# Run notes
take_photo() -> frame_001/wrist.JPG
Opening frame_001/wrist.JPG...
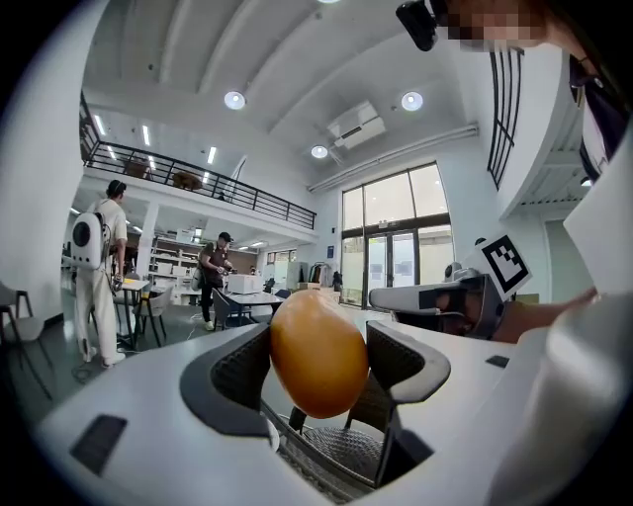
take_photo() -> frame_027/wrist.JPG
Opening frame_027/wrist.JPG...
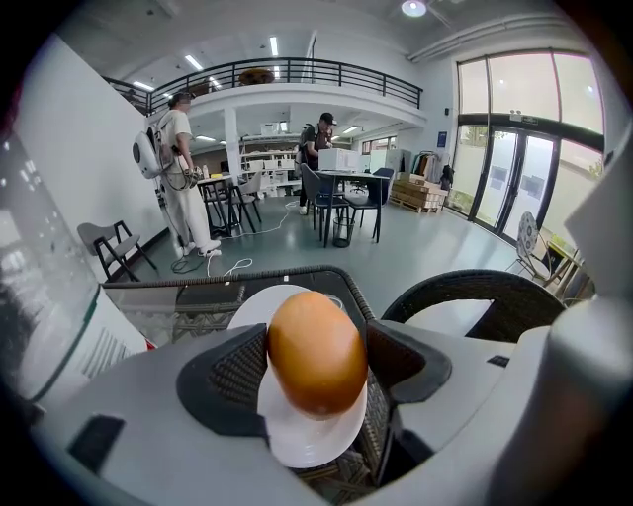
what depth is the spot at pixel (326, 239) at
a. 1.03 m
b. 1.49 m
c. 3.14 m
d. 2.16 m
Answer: b
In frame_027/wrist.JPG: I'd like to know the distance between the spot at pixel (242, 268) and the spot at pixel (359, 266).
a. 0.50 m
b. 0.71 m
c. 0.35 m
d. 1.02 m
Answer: d
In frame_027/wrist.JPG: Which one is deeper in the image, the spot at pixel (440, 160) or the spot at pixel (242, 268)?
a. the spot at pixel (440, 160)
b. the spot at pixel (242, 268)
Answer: a
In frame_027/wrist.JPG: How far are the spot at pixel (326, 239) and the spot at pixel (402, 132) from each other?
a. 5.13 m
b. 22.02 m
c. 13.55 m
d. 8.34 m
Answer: a
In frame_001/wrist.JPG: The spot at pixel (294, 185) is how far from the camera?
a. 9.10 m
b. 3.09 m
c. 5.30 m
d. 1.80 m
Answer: c
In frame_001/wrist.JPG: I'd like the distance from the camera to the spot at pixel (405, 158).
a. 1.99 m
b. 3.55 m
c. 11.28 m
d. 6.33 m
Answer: b
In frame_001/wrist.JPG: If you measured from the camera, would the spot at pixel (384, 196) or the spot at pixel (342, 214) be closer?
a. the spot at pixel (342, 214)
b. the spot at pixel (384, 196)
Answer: b
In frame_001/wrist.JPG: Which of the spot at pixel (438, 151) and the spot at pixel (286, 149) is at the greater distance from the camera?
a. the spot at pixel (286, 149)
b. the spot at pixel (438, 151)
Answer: a
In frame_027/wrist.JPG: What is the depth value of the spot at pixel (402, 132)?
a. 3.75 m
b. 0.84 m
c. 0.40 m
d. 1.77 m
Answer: a
